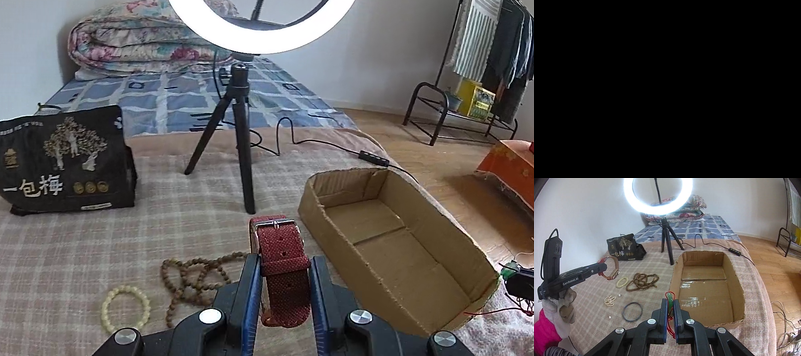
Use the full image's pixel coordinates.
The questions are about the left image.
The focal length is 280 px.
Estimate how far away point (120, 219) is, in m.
0.333
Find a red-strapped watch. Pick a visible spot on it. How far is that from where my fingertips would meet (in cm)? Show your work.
Where the fingertips would meet: at (282, 265), depth ≈ 13.1 cm
Red-strapped watch: at (282, 264), depth ≈ 11.1 cm
Ahead = object depth - fingertip depth = 11.1 - 13.1 = -2.0 cm
Right of the fingertips ≈ 0.0 cm
Down from the fingertips ≈ -0.6 cm
Total distance = √(ahead² + right² + down²) = √((-2.0)² + 0.0² + (-0.6)²) = 2.1 cm
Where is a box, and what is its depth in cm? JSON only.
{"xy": [468, 255], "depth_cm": 31.5}
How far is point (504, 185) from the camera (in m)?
1.289
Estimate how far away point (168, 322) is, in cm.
23.3
